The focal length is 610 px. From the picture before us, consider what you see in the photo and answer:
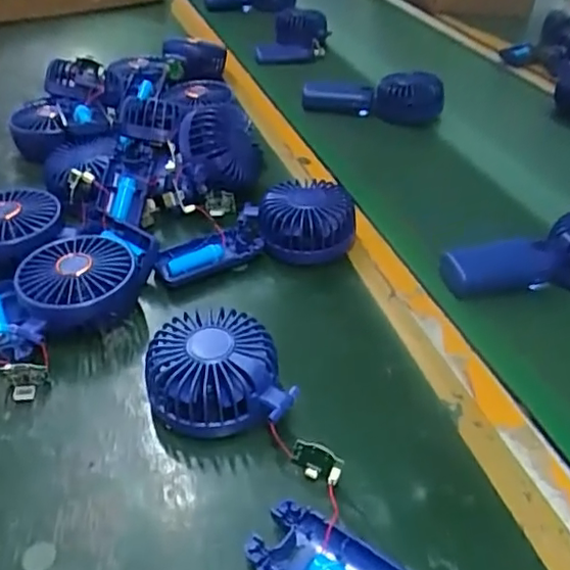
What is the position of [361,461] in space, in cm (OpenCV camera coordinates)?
(4.7, 10.8, 37.3)

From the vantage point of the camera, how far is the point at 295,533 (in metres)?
0.330

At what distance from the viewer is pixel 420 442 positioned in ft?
1.263

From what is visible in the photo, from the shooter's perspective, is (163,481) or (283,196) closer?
(163,481)

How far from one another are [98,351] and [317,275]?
7.45 inches

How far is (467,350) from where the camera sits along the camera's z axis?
45.2 cm

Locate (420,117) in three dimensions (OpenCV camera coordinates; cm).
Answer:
(18.1, -22.3, 81.3)

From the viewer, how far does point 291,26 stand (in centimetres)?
100.2

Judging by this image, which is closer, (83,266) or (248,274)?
(83,266)

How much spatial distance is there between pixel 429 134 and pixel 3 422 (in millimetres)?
642

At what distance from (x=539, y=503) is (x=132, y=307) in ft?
1.066

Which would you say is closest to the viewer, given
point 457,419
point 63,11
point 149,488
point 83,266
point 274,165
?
point 149,488

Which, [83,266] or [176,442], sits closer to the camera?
[176,442]

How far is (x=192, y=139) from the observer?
1.898 ft

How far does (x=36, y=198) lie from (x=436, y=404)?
0.385 m

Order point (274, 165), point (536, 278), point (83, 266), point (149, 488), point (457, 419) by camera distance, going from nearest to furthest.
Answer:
point (149, 488)
point (457, 419)
point (83, 266)
point (536, 278)
point (274, 165)

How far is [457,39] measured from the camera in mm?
1057

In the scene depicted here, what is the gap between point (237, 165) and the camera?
1.897 ft

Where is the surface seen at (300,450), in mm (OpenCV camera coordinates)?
(9, 99, 363)

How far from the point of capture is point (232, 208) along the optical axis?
0.589m

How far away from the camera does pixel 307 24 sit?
100.5 centimetres

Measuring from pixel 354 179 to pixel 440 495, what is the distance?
608 mm

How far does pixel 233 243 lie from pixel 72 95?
304 millimetres
